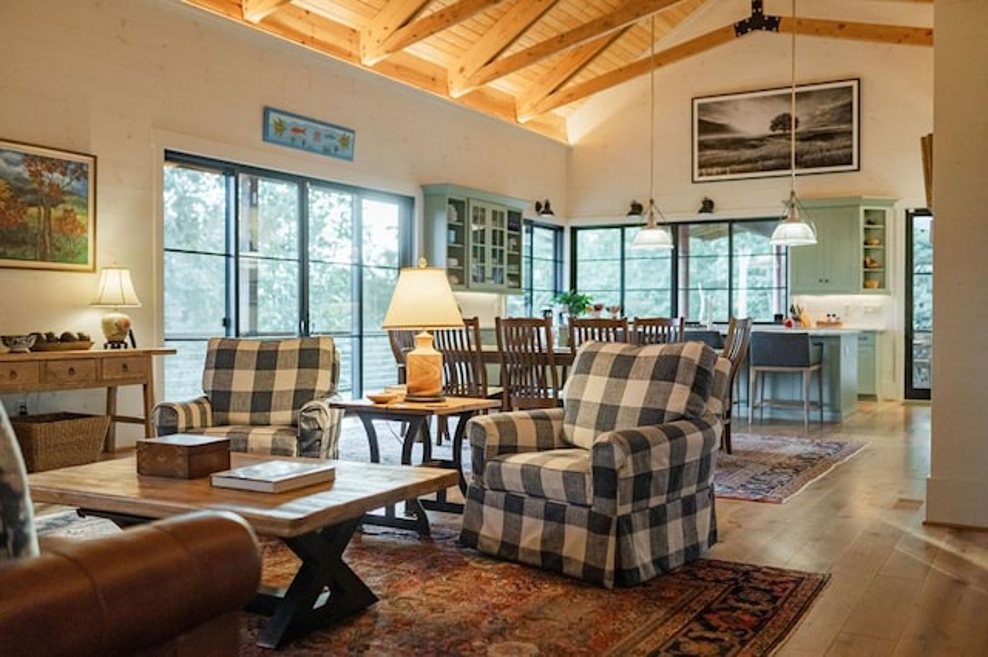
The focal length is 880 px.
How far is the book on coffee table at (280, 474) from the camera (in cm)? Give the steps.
Endpoints: (210, 476), (335, 476)
True size ≈ 37.2 cm
Apparent size = 335 - 210 = 125 px
Depth = focal length × true size / apparent size = 880 × 37.2 / 125 = 261.9 cm
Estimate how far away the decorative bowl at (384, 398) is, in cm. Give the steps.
Endpoints: (366, 396), (398, 396)
True size ≈ 14.6 cm
Apparent size = 398 - 366 = 32 px
Depth = focal length × true size / apparent size = 880 × 14.6 / 32 = 401.5 cm
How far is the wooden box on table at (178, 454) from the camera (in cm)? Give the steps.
Endpoints: (136, 456), (231, 456)
True size ≈ 30.1 cm
Apparent size = 231 - 136 = 95 px
Depth = focal length × true size / apparent size = 880 × 30.1 / 95 = 278.8 cm
